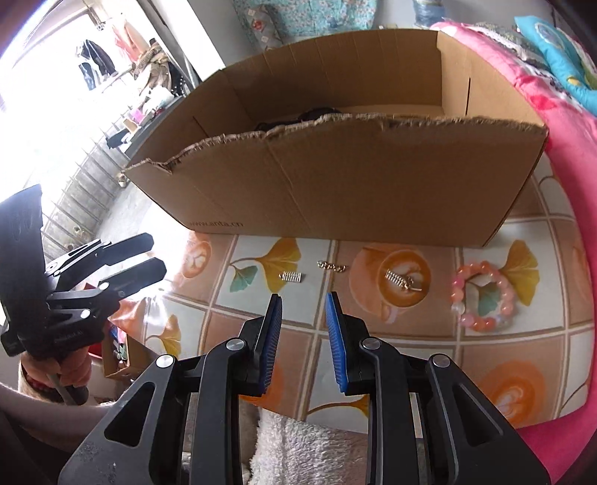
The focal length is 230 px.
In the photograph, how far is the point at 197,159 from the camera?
0.122 metres

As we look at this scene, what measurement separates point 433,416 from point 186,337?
20.6 centimetres

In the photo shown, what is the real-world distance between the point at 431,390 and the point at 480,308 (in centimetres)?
10.1

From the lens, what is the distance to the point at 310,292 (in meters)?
0.171

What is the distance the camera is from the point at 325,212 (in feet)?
0.494

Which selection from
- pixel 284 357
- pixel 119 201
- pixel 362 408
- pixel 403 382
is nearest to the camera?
pixel 403 382

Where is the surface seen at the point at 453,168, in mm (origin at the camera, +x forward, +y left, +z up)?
(88, -70, 36)

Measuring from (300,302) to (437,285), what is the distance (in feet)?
0.336

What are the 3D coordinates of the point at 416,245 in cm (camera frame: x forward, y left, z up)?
(16.2, -8.5, 0.0)

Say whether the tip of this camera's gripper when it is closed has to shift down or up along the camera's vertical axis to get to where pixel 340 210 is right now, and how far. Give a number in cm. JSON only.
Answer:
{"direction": "up", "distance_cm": 5.9}

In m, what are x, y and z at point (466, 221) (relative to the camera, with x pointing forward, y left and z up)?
(0.119, -0.102, 0.015)

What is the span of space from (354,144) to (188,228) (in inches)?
8.49

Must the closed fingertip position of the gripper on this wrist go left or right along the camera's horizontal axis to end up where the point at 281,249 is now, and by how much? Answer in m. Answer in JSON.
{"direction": "left", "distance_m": 0.022}

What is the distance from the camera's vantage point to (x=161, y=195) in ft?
0.583

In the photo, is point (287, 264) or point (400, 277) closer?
point (400, 277)

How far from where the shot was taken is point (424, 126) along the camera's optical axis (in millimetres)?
74

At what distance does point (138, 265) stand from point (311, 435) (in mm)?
172

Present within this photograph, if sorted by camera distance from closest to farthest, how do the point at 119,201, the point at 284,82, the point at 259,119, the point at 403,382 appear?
the point at 403,382, the point at 284,82, the point at 259,119, the point at 119,201

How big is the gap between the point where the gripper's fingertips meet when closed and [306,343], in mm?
41

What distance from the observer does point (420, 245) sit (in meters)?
0.160

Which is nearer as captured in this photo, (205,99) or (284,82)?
(205,99)

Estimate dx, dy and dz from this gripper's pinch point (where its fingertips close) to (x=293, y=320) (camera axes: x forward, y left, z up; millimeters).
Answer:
(35, 10, -19)

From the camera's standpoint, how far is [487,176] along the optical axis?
8.3 centimetres

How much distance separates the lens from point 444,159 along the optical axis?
0.085 meters

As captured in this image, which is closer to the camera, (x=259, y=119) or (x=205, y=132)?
(x=205, y=132)

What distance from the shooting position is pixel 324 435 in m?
0.121

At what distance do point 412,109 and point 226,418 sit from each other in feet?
1.093
